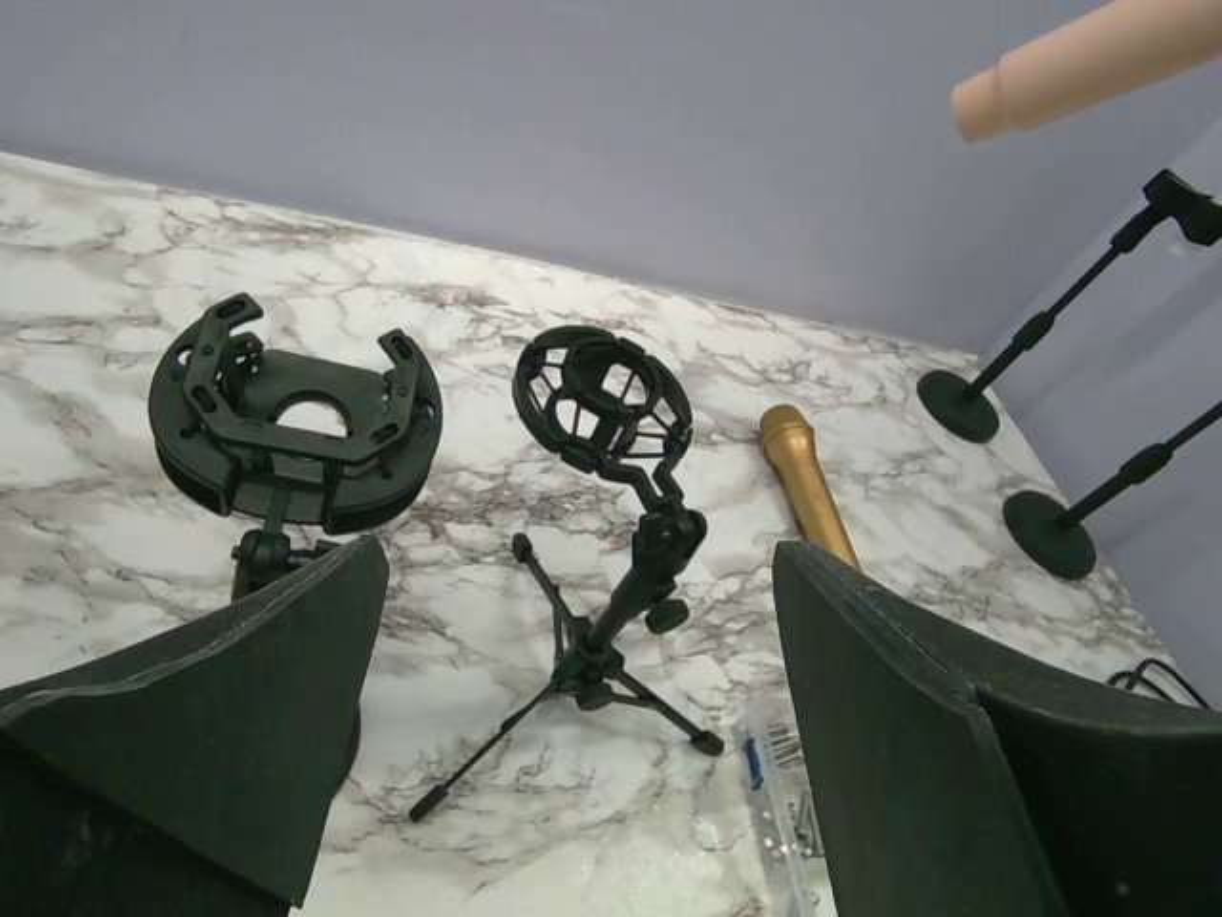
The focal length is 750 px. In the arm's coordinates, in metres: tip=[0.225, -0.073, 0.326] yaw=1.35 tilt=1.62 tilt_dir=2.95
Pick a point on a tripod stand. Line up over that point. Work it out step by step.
Tripod stand: pixel (673, 530)
Where the gripper would land: (364, 915)
Offset right in the image ~ 0.082 m
Offset up in the image ~ 0.122 m
Image right, in the arm's axes = (cos(yaw), sin(yaw)) = (cos(1.35), sin(1.35)) = (0.219, 0.976)
Image up, in the arm's axes = (-sin(yaw), cos(yaw)) = (-0.976, 0.219)
Move = offset right * image right + offset up * image up = 0.082 * (0.219, 0.976) + 0.122 * (-0.976, 0.219) = (-0.101, 0.107) m
New position = tip + move = (0.225, -0.073) + (-0.101, 0.107) = (0.124, 0.034) m
Distance to move = sqrt((-0.101)**2 + 0.107**2) = 0.147 m
Lined up before moving (within 0.02 m)? 0.147 >= 0.02, so no
